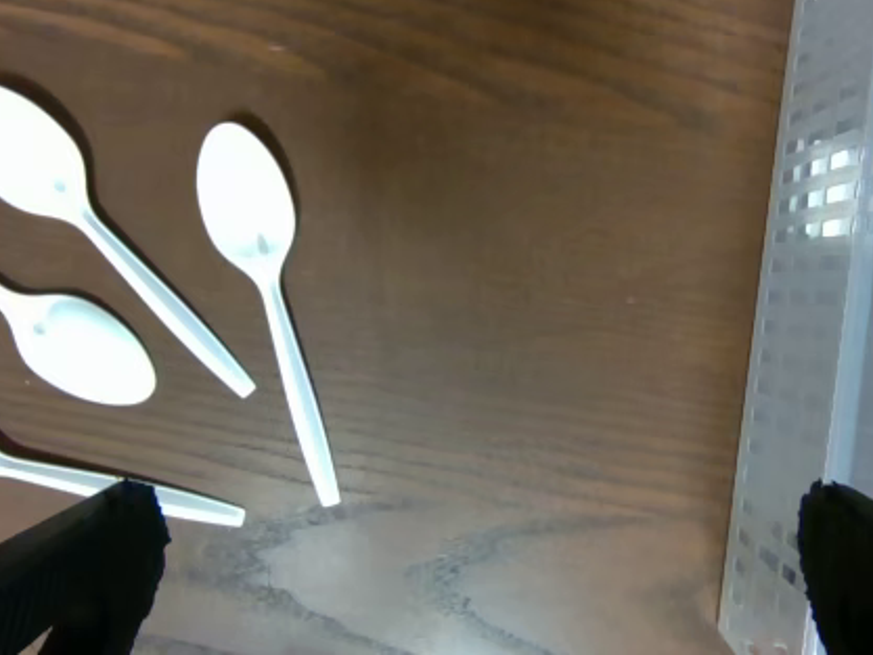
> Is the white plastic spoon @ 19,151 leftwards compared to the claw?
yes
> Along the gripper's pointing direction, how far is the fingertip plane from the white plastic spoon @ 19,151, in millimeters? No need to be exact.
204 millimeters
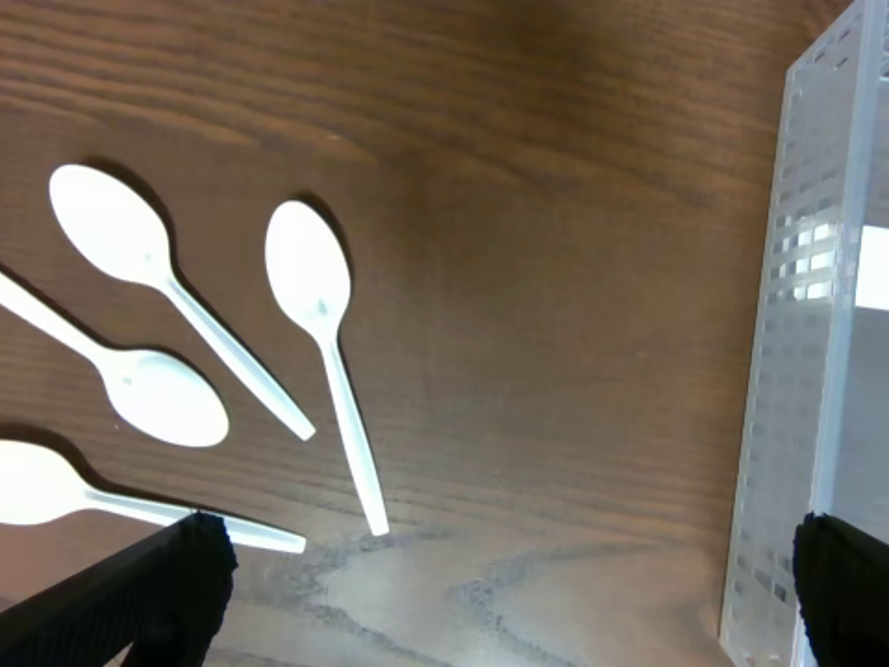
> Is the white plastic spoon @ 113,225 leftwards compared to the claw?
yes
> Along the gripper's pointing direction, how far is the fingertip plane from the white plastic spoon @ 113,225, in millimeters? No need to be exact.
209 millimeters
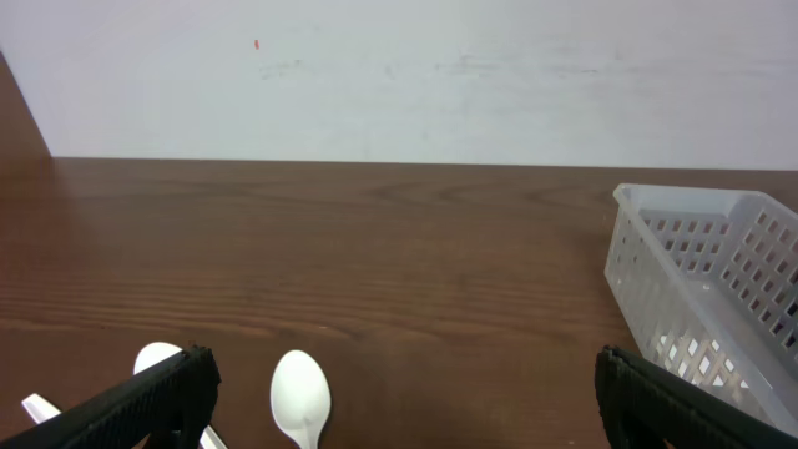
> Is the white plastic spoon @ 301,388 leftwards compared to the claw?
yes
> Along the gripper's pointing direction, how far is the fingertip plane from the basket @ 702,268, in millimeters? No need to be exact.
244 millimeters
